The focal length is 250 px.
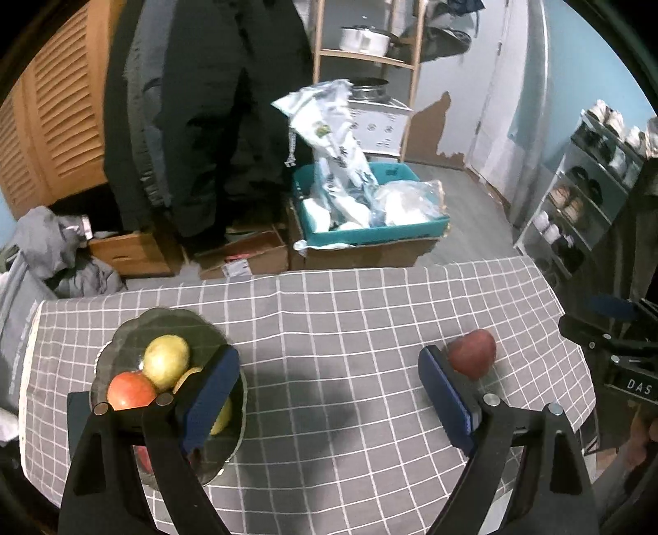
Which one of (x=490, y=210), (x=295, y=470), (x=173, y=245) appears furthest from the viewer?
(x=490, y=210)

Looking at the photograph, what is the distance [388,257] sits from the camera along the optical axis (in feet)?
1.990

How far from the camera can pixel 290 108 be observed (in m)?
0.385

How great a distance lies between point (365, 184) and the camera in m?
0.576

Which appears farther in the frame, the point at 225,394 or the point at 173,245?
the point at 173,245

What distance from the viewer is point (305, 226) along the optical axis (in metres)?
0.530

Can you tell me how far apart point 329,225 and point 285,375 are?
0.380m

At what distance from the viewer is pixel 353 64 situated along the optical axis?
2.295 feet

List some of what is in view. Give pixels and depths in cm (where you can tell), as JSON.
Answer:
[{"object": "glass dish", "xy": [123, 333]}, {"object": "yellow-green fruit", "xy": [166, 361], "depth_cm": 24.7}, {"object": "red apple", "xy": [130, 390], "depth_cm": 19.0}]

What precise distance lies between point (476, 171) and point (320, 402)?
1983mm

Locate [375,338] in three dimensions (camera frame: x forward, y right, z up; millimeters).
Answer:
(351, 69, -87)

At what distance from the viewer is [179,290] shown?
0.352 m

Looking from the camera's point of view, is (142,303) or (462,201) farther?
(462,201)

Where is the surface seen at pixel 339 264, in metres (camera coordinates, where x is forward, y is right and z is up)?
(0.580, 0.029, 0.031)

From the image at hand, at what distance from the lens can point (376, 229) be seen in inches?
20.35

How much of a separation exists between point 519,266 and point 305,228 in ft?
1.619

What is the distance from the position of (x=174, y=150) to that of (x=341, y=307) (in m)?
0.422

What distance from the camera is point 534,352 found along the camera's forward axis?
0.340 m
